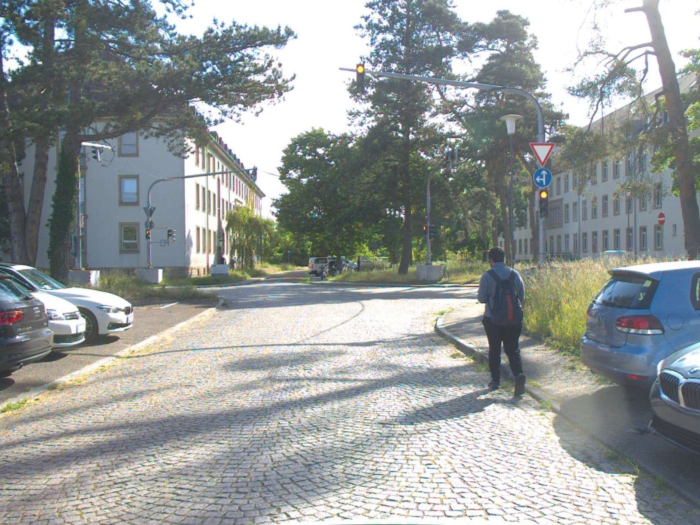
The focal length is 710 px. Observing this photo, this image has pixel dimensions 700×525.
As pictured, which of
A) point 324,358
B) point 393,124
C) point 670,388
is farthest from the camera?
point 393,124

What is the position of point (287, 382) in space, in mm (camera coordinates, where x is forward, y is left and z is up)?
(9183, 808, -1473)

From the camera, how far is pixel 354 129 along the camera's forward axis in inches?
2027

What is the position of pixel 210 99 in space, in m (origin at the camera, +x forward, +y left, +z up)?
(23.51, 4.61, 5.14)

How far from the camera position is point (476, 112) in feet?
148

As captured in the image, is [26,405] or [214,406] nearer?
[214,406]

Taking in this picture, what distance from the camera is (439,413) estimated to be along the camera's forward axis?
718cm

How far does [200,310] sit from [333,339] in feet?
32.8

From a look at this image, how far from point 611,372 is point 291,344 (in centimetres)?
694

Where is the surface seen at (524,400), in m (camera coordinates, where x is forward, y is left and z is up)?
(8.13, -2.03, -1.53)

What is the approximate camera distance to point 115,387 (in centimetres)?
941

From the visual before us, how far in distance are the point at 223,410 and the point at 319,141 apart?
57.8 metres

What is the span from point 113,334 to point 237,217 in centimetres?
5936

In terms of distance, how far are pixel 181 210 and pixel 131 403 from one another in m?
47.9

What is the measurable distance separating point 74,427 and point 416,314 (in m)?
14.3

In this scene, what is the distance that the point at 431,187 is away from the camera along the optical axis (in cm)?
4671

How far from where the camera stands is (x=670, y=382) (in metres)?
5.39

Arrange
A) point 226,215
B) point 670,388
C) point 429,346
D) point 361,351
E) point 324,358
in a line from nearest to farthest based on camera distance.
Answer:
point 670,388 < point 324,358 < point 361,351 < point 429,346 < point 226,215

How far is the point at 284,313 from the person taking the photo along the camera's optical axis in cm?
2148

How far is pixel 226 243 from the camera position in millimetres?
76680

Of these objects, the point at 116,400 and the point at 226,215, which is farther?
the point at 226,215

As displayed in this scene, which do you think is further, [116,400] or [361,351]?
[361,351]

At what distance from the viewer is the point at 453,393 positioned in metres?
8.37
